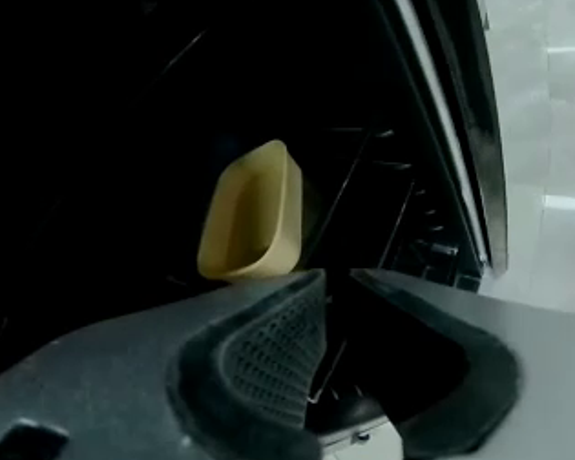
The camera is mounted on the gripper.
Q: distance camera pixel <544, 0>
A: about 74.1 cm
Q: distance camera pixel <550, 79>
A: about 68.9 cm
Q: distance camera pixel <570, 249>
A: about 56.7 cm
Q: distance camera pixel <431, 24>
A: about 15.1 cm
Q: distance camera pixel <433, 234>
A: about 52.8 cm
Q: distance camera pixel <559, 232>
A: about 59.7 cm
